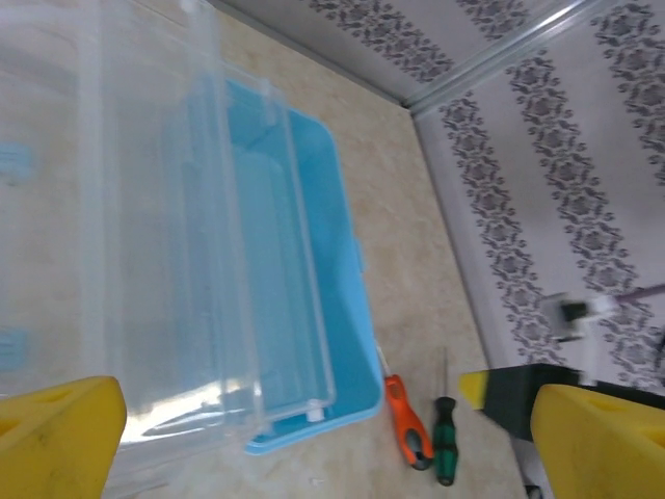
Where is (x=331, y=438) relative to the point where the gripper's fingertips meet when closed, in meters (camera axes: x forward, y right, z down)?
(0.281, 0.005, 0.136)

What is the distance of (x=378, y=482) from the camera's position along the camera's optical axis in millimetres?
400

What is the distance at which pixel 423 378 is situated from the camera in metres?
0.52

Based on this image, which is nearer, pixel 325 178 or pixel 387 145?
pixel 325 178

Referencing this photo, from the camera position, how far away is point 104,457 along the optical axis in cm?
8.8

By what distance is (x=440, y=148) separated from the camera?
80.4cm

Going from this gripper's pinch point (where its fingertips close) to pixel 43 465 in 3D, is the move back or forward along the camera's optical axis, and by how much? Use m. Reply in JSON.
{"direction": "back", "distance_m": 0.024}

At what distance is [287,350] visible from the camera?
36.1 cm

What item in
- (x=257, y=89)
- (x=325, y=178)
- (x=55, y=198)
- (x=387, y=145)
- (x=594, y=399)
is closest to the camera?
(x=594, y=399)

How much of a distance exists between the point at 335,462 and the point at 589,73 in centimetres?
68.3

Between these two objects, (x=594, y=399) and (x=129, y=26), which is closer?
(x=594, y=399)

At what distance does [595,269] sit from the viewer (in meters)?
0.64

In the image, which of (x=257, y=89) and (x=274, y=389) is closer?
(x=257, y=89)

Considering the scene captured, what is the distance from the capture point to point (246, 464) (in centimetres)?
30.3

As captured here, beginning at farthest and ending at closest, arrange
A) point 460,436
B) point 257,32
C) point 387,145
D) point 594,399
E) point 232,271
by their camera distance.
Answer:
point 387,145
point 460,436
point 257,32
point 232,271
point 594,399

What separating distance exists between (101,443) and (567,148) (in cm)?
75.6

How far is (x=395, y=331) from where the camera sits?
50.8 cm

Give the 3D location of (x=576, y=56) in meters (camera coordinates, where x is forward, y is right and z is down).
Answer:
(0.651, 0.404, -0.316)

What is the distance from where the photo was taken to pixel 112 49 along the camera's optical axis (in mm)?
328

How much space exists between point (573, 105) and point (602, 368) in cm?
42.1

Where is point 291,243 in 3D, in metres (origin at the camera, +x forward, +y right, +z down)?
(0.404, -0.034, -0.009)

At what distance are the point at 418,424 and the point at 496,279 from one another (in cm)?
38.8

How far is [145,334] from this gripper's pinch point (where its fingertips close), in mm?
222

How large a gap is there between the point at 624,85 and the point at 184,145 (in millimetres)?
650

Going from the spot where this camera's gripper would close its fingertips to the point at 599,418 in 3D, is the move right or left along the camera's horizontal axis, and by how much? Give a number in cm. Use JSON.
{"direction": "right", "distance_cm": 4.9}

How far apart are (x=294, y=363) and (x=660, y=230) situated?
0.57 metres

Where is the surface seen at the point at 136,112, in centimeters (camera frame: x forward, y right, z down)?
(32.6, -15.2, -11.3)
